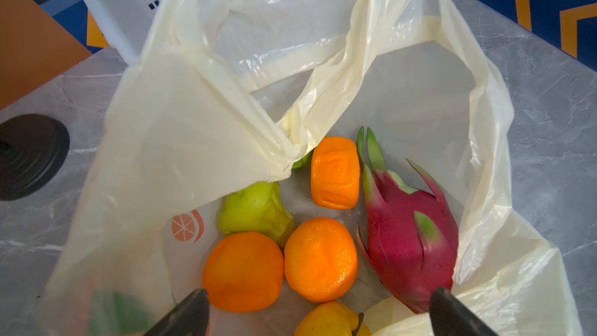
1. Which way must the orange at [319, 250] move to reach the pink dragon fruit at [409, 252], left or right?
Right
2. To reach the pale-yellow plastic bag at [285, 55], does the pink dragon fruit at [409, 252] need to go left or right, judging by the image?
Left
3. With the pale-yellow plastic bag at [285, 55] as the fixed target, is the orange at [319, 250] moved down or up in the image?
Up
